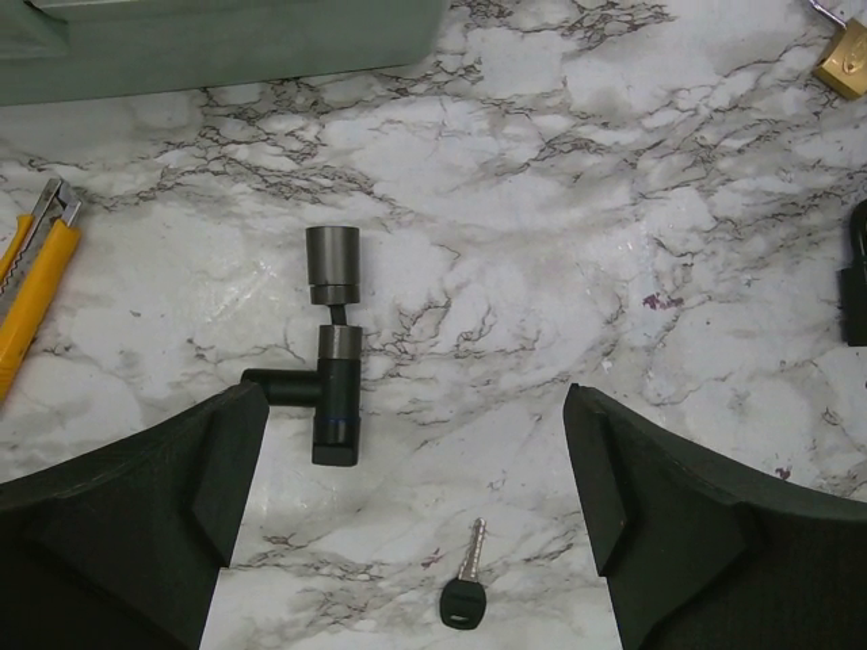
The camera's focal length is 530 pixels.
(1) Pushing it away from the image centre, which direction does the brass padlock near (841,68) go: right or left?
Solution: right
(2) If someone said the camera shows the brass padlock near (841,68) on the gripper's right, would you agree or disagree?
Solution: agree
